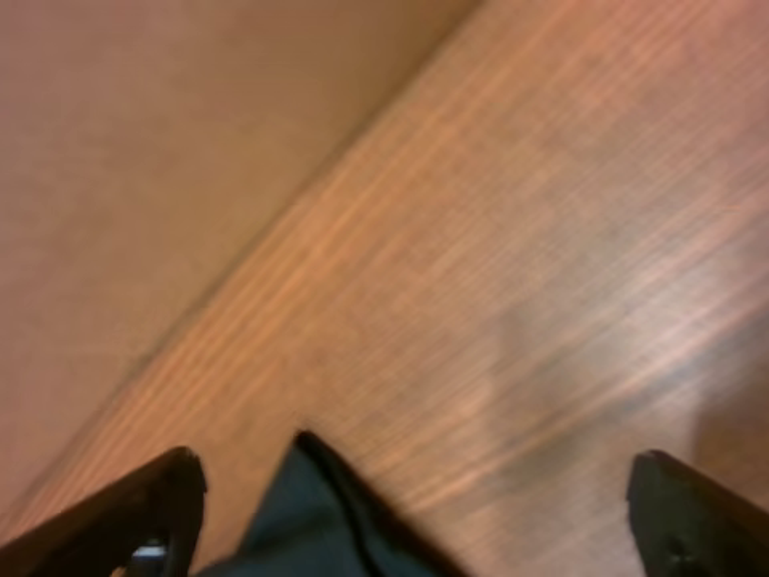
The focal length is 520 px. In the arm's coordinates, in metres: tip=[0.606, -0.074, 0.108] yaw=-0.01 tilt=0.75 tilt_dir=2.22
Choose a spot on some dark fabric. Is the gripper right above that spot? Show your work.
Dark fabric: at (326, 529)
Spot straight below the gripper: (565, 419)
Gap right in the image ≈ -0.111 m
Gap up in the image ≈ -0.056 m
Image right, in the arm's axes = (cos(yaw), sin(yaw)) = (cos(-0.01), sin(-0.01)) = (1.000, -0.010)
Image up, in the arm's axes = (-sin(yaw), cos(yaw)) = (0.010, 1.000)
Move = gap right × image right + gap up × image up = -0.111 × (1.000, -0.010) + (-0.056) × (0.010, 1.000) = (-0.112, -0.055) m
New position = tip + move = (0.606, -0.074) + (-0.112, -0.055) = (0.494, -0.129) m
Distance to move = √((-0.112)² + (-0.055)²) = 0.125 m
Lined up (within 0.02 m)? 0.125 ≥ 0.02, so no
